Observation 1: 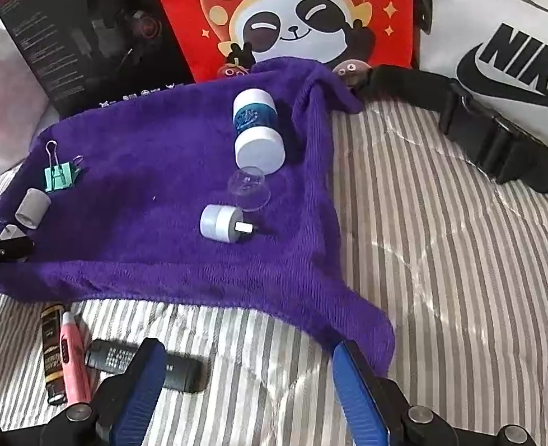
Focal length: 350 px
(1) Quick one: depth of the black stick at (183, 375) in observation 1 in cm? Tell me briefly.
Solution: I'd estimate 16.9 cm.
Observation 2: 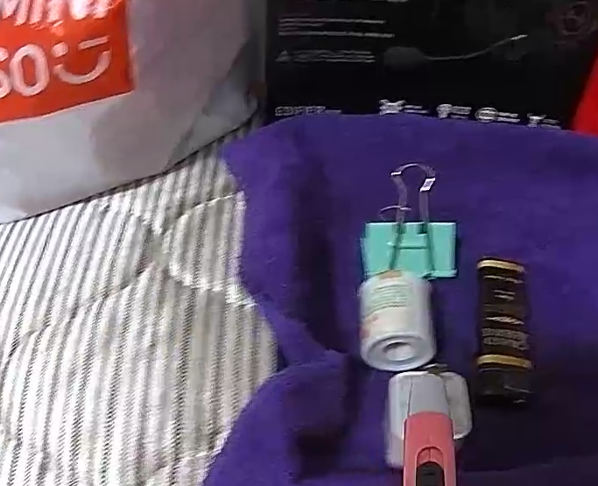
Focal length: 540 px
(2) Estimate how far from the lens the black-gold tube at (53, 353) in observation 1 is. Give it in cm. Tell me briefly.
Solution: 18.9 cm or so.
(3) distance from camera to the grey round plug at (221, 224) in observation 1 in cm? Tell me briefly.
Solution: It's roughly 20.9 cm from the lens.
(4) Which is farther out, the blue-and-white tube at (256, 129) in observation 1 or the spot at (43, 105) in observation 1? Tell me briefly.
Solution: The spot at (43, 105) in observation 1 is further away.
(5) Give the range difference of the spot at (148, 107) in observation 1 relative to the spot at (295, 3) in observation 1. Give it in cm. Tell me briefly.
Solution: Approximately 6.7 cm.
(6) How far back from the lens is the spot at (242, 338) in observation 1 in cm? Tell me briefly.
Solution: Around 18.5 cm.
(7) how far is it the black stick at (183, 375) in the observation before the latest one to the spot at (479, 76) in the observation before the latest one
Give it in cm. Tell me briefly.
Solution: Estimated: 31.4 cm.
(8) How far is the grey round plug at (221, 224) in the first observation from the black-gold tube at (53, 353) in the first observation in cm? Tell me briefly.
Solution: Just about 14.9 cm.
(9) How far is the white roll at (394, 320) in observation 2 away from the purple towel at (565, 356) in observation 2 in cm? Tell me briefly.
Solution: Approximately 8.6 cm.
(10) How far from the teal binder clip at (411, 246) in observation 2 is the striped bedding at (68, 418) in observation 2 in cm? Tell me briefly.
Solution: About 17.4 cm apart.
